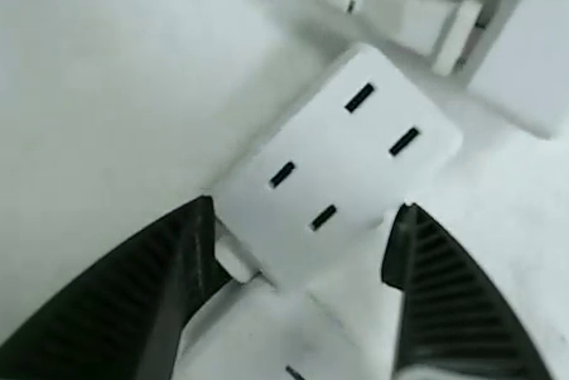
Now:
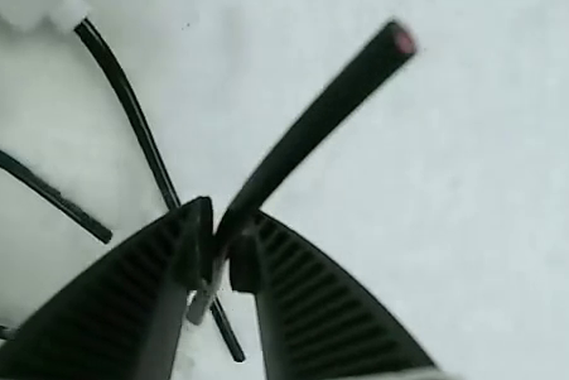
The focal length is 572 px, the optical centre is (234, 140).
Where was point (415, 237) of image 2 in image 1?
out of view
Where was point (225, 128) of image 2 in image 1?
out of view
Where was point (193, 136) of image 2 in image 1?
out of view
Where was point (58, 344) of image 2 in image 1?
on the gripper
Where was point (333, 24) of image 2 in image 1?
out of view
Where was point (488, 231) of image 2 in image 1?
out of view
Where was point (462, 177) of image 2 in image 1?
out of view
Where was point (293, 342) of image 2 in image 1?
on the gripper
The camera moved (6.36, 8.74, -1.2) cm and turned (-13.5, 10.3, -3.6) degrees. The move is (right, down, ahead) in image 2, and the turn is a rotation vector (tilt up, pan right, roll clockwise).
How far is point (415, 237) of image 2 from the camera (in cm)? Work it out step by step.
Same point in image 1: out of view, so can't triangulate
Depth ≈ 19.4 cm
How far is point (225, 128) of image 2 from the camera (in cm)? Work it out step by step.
Same point in image 1: out of view, so can't triangulate
Depth ≈ 18.4 cm
